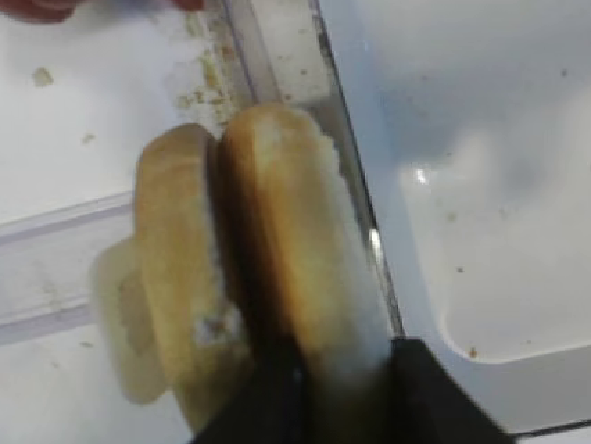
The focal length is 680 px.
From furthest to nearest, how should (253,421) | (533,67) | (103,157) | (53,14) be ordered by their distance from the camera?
(103,157)
(533,67)
(53,14)
(253,421)

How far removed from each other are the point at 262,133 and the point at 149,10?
0.086 m

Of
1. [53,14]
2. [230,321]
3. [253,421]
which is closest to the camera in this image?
[253,421]

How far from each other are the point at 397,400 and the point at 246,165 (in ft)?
0.158

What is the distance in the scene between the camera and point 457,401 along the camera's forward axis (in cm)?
9.1

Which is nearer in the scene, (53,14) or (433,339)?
(53,14)

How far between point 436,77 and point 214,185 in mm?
83

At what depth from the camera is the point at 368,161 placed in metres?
0.193

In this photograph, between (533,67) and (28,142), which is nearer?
(533,67)

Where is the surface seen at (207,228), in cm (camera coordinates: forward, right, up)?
(12.3, -1.6, -0.1)

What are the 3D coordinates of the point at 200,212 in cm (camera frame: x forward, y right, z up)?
(12.4, -1.7, 0.2)

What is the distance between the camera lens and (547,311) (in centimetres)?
20.5

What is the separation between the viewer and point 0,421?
238 mm

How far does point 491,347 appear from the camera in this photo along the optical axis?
0.211m

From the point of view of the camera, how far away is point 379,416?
0.110 meters

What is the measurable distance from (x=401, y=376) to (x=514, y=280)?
0.377 ft

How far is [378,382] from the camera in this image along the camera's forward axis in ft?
0.359

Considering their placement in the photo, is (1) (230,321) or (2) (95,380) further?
(2) (95,380)

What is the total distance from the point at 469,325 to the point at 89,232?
12.0 centimetres

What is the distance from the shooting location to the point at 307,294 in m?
0.111

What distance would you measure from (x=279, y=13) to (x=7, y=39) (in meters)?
0.075

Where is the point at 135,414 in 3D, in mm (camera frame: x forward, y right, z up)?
(234, -54, -65)

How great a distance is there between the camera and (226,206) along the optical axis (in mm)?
131
